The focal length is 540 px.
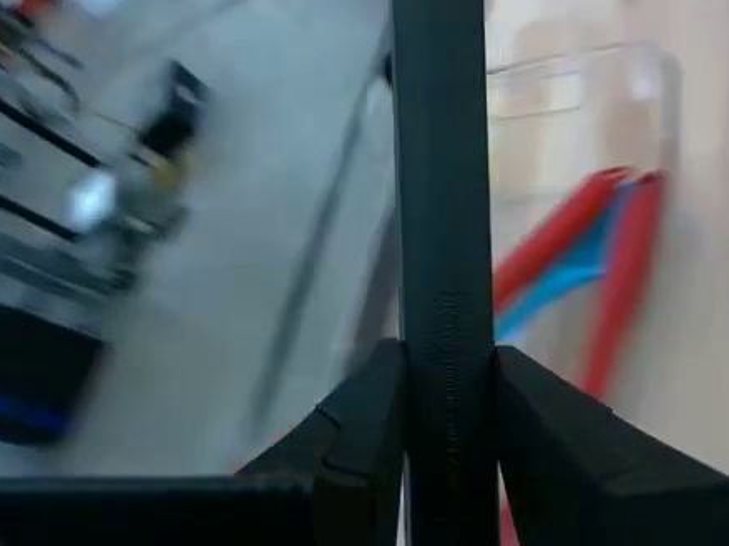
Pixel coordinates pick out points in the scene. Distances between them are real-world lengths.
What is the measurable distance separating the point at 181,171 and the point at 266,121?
1.884ft

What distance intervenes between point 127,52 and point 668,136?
4.171 meters

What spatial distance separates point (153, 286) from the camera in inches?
97.25

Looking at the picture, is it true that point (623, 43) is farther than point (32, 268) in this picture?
No

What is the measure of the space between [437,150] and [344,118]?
2258 millimetres

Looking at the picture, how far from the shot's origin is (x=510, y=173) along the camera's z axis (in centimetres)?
45.3

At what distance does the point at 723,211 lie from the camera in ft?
1.055

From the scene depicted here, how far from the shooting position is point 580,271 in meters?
0.309

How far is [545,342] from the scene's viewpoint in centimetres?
35.3

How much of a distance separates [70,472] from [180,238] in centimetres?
106.1

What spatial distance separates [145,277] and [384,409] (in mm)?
2690

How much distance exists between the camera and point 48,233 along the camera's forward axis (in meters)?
2.878

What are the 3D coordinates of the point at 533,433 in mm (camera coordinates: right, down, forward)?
(24, 23, 75)

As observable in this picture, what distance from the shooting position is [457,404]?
0.092 m

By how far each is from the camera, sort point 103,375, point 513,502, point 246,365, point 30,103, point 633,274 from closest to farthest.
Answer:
1. point 513,502
2. point 633,274
3. point 246,365
4. point 103,375
5. point 30,103

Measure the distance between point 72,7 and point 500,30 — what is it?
4.441 m

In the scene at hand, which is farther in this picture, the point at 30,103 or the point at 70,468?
the point at 30,103

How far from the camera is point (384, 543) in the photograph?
65 mm

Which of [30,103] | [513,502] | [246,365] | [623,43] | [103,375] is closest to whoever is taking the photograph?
[513,502]

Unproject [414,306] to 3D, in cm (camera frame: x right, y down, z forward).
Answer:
(0.9, 0.6, 9.4)

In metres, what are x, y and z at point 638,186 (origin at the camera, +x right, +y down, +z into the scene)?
(0.165, -0.052, 0.313)

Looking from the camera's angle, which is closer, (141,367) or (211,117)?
(141,367)

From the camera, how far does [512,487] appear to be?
85 millimetres
